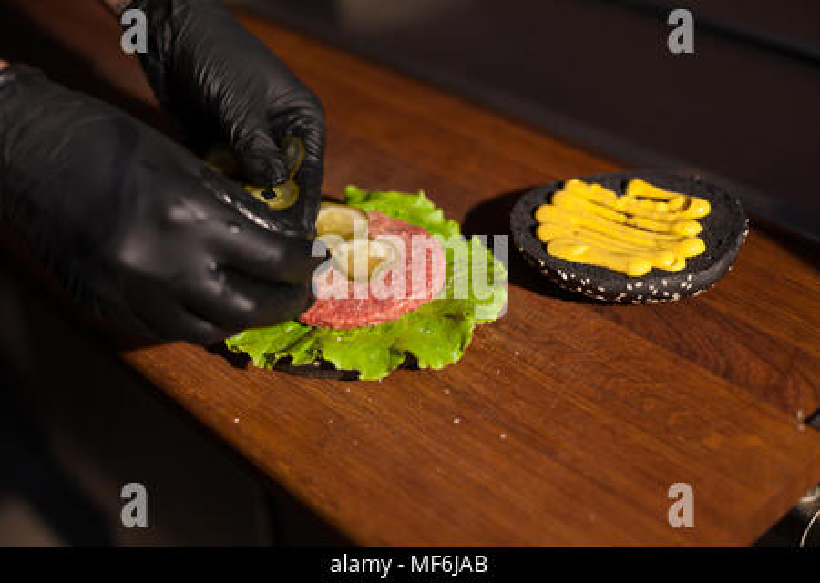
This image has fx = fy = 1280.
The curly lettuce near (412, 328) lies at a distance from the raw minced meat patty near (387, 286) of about 27mm.
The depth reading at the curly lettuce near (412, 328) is 709mm.
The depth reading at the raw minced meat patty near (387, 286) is 710mm.
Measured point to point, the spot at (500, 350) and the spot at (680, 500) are 139mm apart.
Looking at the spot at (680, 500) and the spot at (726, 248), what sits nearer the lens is the spot at (680, 500).
